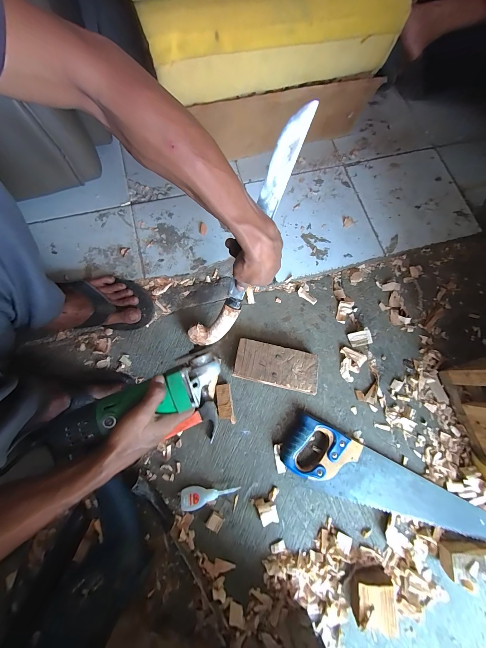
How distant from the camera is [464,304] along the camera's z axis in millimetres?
620

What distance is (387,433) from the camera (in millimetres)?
555

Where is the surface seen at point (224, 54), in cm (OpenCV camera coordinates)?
(-3.3, -49.0, 39.7)

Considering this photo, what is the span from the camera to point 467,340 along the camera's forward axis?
23.69 inches

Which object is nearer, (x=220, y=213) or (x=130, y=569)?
(x=220, y=213)

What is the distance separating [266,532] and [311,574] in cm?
9.8

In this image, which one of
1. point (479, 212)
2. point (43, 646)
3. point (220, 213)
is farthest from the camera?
point (479, 212)

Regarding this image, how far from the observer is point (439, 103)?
0.683 m

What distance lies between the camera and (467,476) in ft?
1.742

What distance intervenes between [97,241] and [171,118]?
44.6 centimetres

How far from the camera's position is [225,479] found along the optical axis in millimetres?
528

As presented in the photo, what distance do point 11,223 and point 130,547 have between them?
500 millimetres

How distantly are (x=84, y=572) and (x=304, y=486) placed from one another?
38.0 centimetres

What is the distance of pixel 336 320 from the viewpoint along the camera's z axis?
592 mm

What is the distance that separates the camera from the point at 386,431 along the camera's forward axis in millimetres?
555

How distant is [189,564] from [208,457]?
0.155 m

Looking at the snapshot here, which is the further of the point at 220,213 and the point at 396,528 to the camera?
the point at 396,528

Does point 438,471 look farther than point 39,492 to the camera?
Yes

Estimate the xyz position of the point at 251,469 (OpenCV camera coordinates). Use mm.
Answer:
(17, 275, 534)

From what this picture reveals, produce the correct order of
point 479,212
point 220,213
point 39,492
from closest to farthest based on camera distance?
point 220,213 → point 39,492 → point 479,212

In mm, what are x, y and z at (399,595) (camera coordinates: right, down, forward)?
(272, 462, 501)

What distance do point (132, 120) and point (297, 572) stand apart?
0.713m

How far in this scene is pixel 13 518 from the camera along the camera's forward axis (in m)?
0.301
